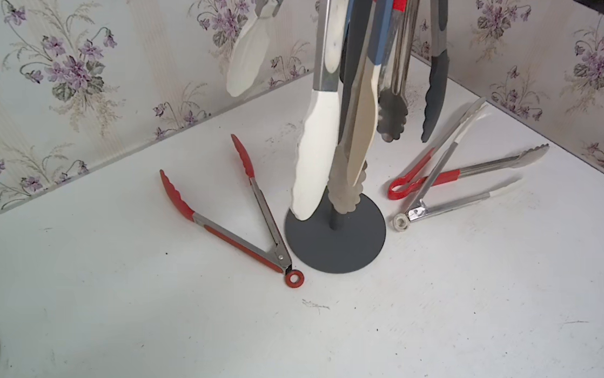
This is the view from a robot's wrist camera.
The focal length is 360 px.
Query: Estimate the depth separation of the surface at (533,25) relative to the surface at (471,192).
Result: ~120 mm.
Query: Based on this photo, what's the distance between the surface at (94,113) and the surface at (27,360)?
Result: ~309 mm.
Query: Depth-wise, the surface at (460,377) or the surface at (94,113): which comes first?
Result: The surface at (460,377).
Query: Give the depth of the surface at (492,302) relative to the camera.
Result: ~430 mm.
Query: how far the surface at (533,25) from the surface at (74,289)
Result: ~837 mm.
Query: Tell me the distance between the surface at (471,192) and the surface at (460,377).
Result: ~269 mm.
Query: Depth to the surface at (27,360), please.
Result: ~399 mm.
